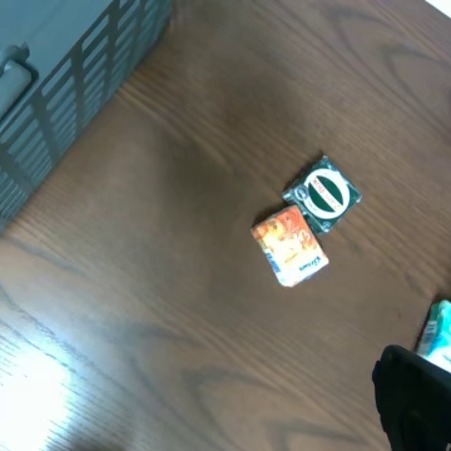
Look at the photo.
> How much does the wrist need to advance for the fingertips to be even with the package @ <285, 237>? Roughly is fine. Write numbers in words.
Thirty-one centimetres
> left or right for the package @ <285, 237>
Right
